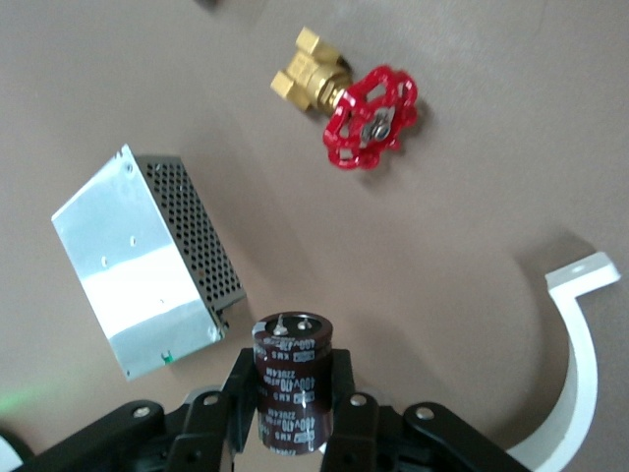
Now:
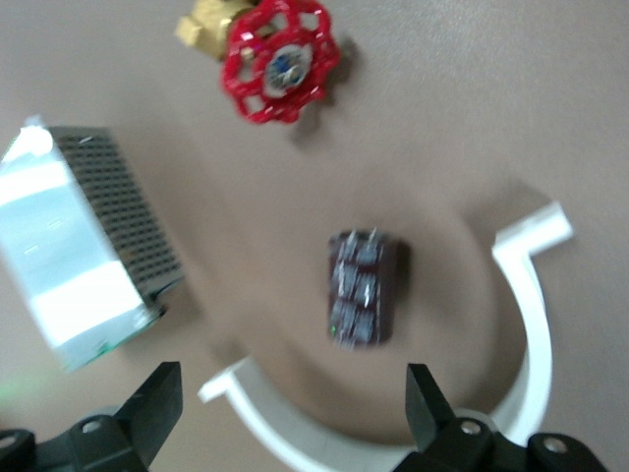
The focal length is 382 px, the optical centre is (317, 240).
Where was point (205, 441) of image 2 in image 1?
[246, 453]
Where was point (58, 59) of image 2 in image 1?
[137, 92]
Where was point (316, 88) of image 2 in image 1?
[394, 142]
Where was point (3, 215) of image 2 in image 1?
[76, 232]
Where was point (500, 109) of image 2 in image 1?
[554, 170]
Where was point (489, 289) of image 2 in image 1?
[536, 322]
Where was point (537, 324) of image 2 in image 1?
[586, 356]
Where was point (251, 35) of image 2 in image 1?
[355, 100]
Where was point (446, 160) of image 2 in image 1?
[503, 209]
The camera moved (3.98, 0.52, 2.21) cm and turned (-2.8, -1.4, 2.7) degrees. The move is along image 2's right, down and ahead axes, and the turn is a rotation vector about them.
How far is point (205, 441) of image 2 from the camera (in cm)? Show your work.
In image 1: (246, 453)
Lens distortion: small
Corrected for the turn = (246, 453) rotated by (2.8, 1.4, -2.7) degrees = (267, 431)
Shift in x = 267 − 205 = 62 px
Pixels from centre = 267 − 317 = -50 px
Depth = (focal length × move right − pixels from centre × move ahead) / shift = (382 × 3.98 − (-50) × 2.21) / 62 = (1520.36 − (-110.5)) / 62 = 1630.86 / 62 = 26.3 cm
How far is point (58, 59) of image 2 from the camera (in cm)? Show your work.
In image 1: (137, 92)
Lens distortion: small
Corrected for the turn = (137, 92) rotated by (2.8, 1.4, -2.7) degrees = (138, 81)
Shift in x = 138 − 58 = 80 px
Pixels from centre = 138 − 317 = -179 px
Depth = (focal length × move right − pixels from centre × move ahead) / shift = (382 × 3.98 − (-179) × 2.21) / 80 = (1520.36 − (-395.59)) / 80 = 1915.95 / 80 = 23.9 cm
